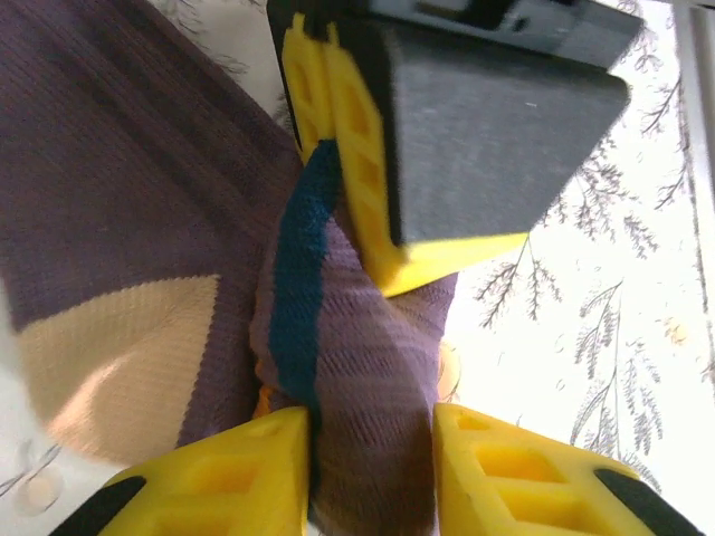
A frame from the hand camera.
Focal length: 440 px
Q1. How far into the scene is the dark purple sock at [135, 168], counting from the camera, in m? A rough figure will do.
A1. Around 0.11 meters.

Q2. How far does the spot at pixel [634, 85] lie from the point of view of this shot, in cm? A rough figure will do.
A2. I'd say 18 centimeters.

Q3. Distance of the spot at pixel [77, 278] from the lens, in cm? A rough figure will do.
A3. I'd say 10 centimeters.

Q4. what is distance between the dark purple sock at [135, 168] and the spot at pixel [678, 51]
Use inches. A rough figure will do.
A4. About 9 inches, straight-line.

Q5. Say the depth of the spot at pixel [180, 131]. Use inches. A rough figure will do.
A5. Roughly 5 inches from the viewpoint.

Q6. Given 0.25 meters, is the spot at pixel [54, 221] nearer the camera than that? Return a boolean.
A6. True

